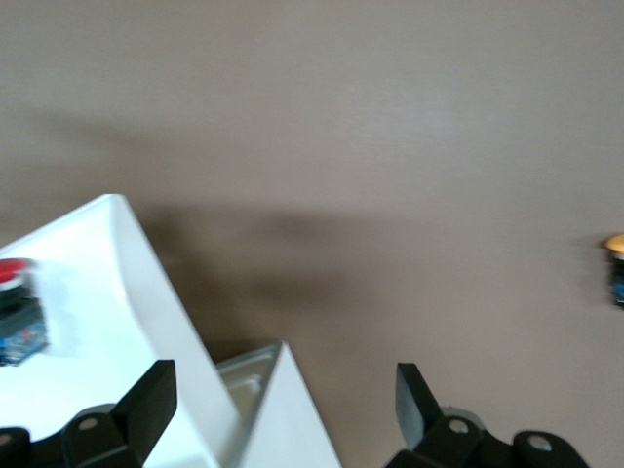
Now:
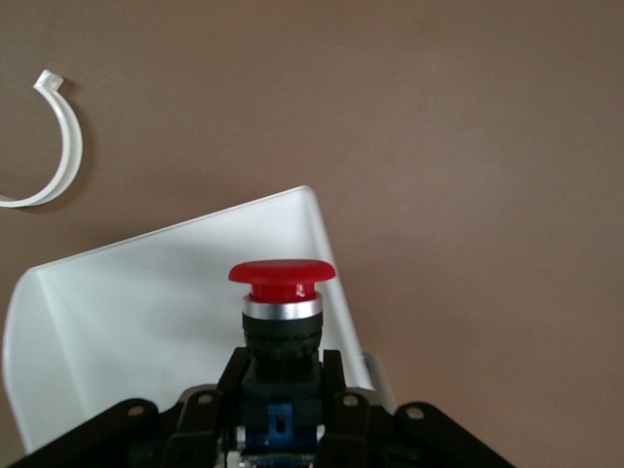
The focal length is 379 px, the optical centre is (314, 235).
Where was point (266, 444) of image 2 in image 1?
moved
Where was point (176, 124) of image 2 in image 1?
[41, 135]
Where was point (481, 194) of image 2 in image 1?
[369, 160]
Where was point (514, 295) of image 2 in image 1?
[423, 265]
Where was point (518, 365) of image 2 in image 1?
[439, 336]
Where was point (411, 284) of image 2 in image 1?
[311, 267]
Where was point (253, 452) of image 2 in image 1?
moved
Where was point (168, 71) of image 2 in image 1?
[17, 80]
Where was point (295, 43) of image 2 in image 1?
[139, 25]
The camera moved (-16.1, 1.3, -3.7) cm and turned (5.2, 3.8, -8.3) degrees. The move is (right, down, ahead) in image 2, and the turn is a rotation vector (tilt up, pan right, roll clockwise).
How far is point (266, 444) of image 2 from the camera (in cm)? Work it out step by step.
In image 1: it moved, so can't triangulate
Depth ≈ 13.1 cm
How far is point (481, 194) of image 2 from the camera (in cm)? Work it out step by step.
In image 1: (369, 160)
Lens distortion: small
With the camera's turn undone = (369, 160) rotated by (-5.2, -3.8, 8.3) degrees = (351, 202)
Parallax in x = 351 − 481 = -130 px
Pixels from centre = 351 − 314 = 37 px
Depth = (focal length × move right − pixels from centre × move ahead) / parallax = (379 × (-16.1) − 37 × (-3.7)) / (-130) = (-6101.9 − (-136.9)) / (-130) = -5965 / (-130) = 45.9 cm
